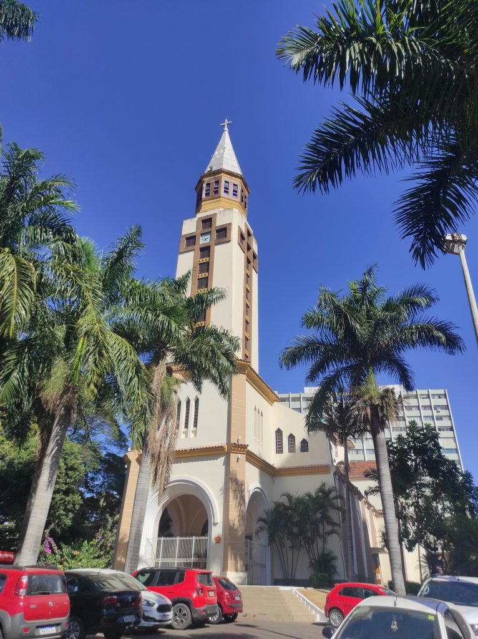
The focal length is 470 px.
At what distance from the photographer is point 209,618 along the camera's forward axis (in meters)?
14.6

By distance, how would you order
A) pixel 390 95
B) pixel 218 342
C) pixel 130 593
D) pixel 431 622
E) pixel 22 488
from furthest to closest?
pixel 22 488 > pixel 218 342 > pixel 130 593 > pixel 390 95 > pixel 431 622

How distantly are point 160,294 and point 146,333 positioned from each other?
1.70m

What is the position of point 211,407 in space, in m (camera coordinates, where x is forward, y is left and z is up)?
(27.61, 1.61, -5.20)

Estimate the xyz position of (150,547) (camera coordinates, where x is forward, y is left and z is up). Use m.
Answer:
(24.78, 4.73, -12.14)

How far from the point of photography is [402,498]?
3006cm

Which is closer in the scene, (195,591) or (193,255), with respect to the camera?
(195,591)

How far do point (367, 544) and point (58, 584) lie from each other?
129 ft

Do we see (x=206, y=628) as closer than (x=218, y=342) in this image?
Yes

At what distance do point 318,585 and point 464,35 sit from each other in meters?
25.5

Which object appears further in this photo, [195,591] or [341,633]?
[195,591]

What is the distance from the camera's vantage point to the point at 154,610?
11516mm

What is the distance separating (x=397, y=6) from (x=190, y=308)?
14.6 metres

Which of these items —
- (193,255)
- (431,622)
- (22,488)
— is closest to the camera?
(431,622)

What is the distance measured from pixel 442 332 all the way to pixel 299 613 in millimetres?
12406

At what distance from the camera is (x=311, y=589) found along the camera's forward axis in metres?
21.3

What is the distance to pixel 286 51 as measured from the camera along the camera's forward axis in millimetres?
6902

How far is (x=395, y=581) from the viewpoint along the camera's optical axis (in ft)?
53.8

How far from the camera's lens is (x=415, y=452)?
95.9ft

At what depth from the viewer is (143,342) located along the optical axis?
58.8 feet

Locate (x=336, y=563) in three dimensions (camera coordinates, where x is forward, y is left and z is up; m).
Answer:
(26.91, -5.61, -14.08)

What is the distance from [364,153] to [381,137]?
1.26ft

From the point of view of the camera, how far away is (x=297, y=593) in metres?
19.7
